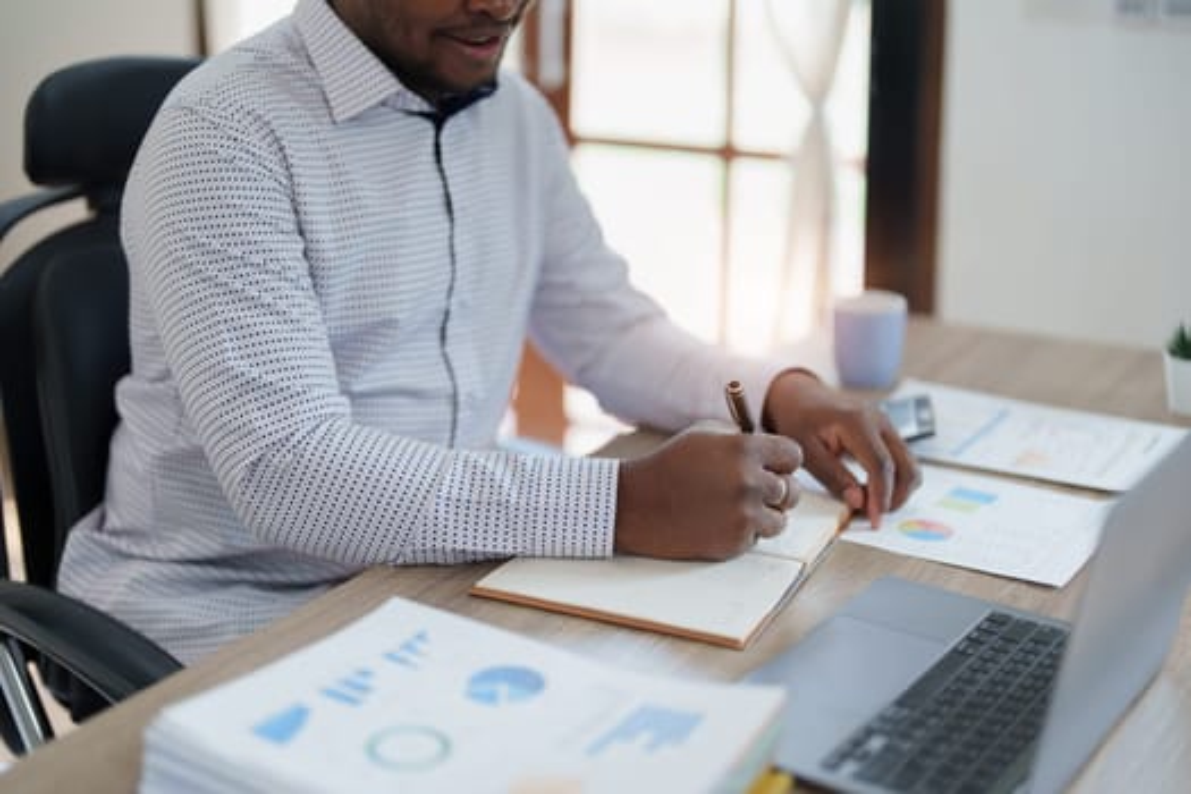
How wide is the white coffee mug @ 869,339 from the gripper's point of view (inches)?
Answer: 2.6 inches
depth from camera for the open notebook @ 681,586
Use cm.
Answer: 189.8 centimetres
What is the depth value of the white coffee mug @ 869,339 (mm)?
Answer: 2395 millimetres
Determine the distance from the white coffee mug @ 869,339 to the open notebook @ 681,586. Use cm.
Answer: 57.0 centimetres
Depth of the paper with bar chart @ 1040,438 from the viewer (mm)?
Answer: 2269 millimetres
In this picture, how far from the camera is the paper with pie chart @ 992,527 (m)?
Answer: 2.054 metres
